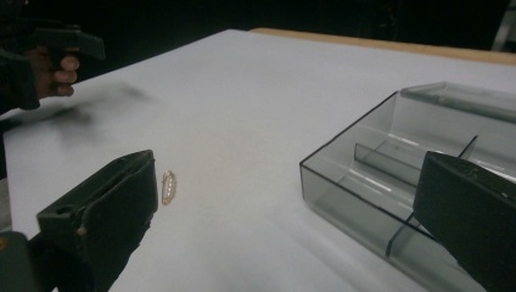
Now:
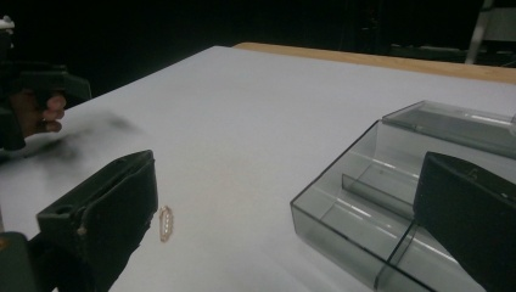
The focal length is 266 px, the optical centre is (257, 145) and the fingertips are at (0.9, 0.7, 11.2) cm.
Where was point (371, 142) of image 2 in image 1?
[388, 116]
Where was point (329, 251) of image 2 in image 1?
[339, 217]
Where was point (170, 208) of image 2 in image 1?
[174, 174]
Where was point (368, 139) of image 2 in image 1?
[384, 111]
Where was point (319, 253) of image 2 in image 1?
[328, 222]
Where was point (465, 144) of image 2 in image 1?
[492, 116]
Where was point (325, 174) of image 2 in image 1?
[339, 138]
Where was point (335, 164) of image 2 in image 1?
[350, 130]
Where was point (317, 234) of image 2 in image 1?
[326, 202]
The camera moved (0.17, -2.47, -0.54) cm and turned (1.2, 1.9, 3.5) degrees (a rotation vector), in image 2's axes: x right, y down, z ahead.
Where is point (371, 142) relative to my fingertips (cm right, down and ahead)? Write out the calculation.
Match in image 1: (388, 116)
Lens distortion: small
Without the rotation = (388, 116) rotated by (-1.2, -1.9, -3.5) degrees = (375, 114)
Parallax in y = 114 - 142 = -28 px
Pixels from centre = 114 - 145 = -31 px
Depth = (focal length * move down - pixels from centre * move ahead) / parallax = (266 * (-2.47) - (-31) * (-0.54)) / (-28) = (-657.02 - 16.74) / (-28) = -673.76 / (-28) = 24.1 cm
Right of the camera = (x - centre x) * depth / focal length = (371 - 257) * 24.1 / 266 = 10.3 cm
Down from the camera = (y - centre y) * depth / focal length = (142 - 145) * 24.1 / 266 = -0.3 cm
From the fingertips = (right, down, depth) - fingertips = (10.3, -0.3, 24.1) - (0.9, 0.7, 11.2) = (9.4, -1.0, 12.9) cm
Is that point where the fingertips would close? no
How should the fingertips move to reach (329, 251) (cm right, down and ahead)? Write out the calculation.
Match in image 1: (339, 217)
Lens distortion: small
Without the rotation = (339, 217) rotated by (-1.2, -1.9, -3.5) degrees = (334, 217)
Parallax in y = 217 - 251 = -34 px
Pixels from centre = 217 - 145 = 72 px
Depth = (focal length * move down - pixels from centre * move ahead) / parallax = (266 * (-2.47) - 72 * (-0.54)) / (-34) = (-657.02 - (-38.88)) / (-34) = -618.14 / (-34) = 18.2 cm
Right of the camera = (x - centre x) * depth / focal length = (329 - 257) * 18.2 / 266 = 4.9 cm
Down from the camera = (y - centre y) * depth / focal length = (251 - 145) * 18.2 / 266 = 7.3 cm
From the fingertips = (right, down, depth) - fingertips = (4.9, 7.3, 18.2) - (0.9, 0.7, 11.2) = (4.0, 6.6, 7.0) cm
Is that point where the fingertips would close? no
